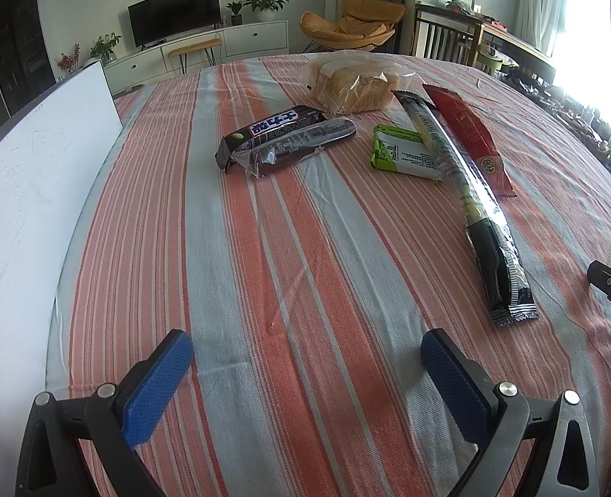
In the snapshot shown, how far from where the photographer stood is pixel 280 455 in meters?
0.082

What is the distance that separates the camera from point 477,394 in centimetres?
6.1

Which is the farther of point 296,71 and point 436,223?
point 296,71

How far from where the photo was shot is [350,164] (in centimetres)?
18.9

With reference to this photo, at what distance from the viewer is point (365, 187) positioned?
17.3cm

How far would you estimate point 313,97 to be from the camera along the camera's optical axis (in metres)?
0.269

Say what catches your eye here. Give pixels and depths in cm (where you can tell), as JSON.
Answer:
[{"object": "dark chocolate bar", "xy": [271, 135], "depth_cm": 18.4}, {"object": "white board", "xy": [17, 216]}, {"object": "clear-wrapped dark biscuit pack", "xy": [301, 148]}, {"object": "red packet", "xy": [470, 137], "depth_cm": 17.9}, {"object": "green packet", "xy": [404, 154], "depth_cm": 18.2}, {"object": "striped tabletop", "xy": [284, 260], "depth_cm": 13.9}]

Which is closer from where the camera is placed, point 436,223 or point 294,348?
point 294,348

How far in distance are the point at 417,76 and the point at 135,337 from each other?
0.326 m

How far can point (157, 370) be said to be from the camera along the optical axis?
3.02 inches

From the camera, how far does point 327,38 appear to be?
140.1 cm

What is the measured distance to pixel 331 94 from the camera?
0.220 metres

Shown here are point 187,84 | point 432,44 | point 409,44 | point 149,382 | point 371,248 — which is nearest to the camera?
point 149,382

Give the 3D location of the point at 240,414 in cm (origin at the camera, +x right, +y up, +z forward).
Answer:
(-2.7, -6.7, 9.3)

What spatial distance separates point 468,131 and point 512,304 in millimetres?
147

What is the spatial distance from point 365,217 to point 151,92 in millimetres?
414

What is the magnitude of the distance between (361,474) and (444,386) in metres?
0.048

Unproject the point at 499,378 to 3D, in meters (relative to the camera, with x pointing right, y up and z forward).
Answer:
(0.095, -0.063, 0.095)
